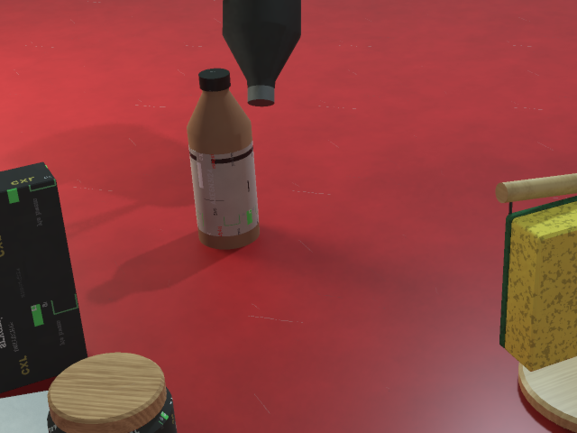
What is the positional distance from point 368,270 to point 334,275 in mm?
34

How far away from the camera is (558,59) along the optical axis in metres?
1.497

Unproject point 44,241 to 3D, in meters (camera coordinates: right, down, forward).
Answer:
(-0.191, 0.019, 0.817)

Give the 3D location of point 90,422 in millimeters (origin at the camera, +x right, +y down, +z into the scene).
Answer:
(-118, 123, 620)

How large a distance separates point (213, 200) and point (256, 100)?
0.534ft

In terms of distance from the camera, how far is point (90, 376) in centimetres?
65.9

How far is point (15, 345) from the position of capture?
84.3 centimetres

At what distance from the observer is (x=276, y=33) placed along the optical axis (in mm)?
1123

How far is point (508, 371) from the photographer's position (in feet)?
2.754

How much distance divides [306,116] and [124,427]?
78.1 cm

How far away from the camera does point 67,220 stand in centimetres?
112.6

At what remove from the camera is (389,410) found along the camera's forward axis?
31.65 inches

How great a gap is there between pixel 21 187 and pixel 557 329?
16.15 inches

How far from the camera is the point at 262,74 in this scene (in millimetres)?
1133

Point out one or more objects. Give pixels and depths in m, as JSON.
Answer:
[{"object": "sponge", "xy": [559, 280], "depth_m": 0.685}, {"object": "box", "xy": [13, 276], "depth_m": 0.818}, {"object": "bottle", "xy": [223, 166], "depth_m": 1.006}]
